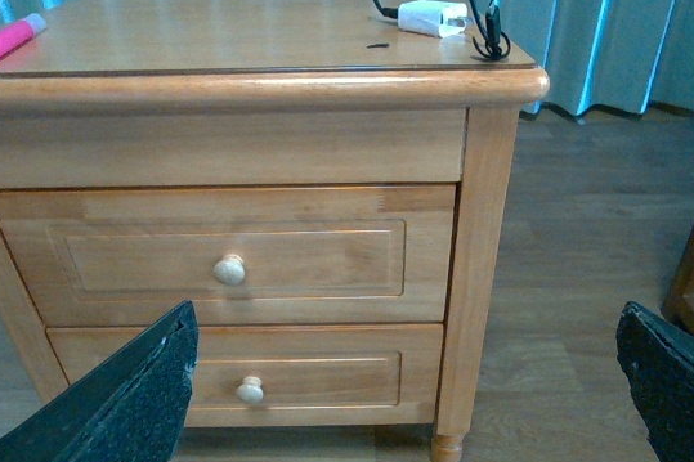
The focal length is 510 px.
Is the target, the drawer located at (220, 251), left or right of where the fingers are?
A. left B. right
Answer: A.
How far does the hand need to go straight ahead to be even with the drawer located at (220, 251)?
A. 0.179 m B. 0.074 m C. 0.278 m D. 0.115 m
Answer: C.
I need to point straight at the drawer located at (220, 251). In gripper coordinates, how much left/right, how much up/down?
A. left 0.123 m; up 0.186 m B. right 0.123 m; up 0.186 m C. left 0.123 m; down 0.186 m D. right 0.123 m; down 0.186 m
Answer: C.
